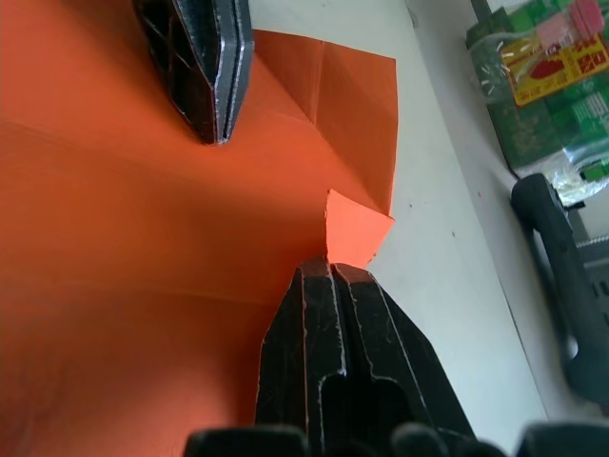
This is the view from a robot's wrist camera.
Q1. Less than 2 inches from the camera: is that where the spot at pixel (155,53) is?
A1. no

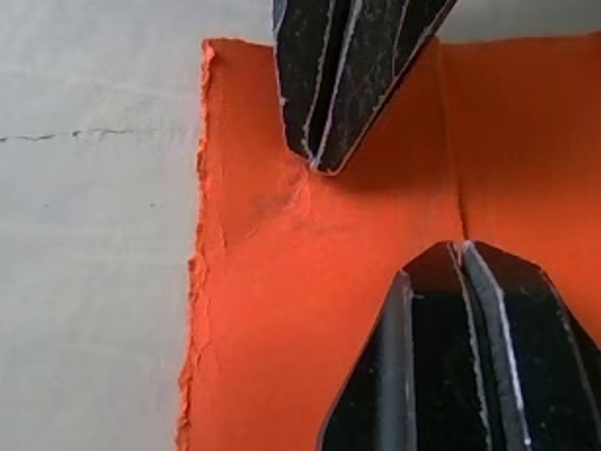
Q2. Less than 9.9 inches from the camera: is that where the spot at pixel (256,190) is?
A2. yes

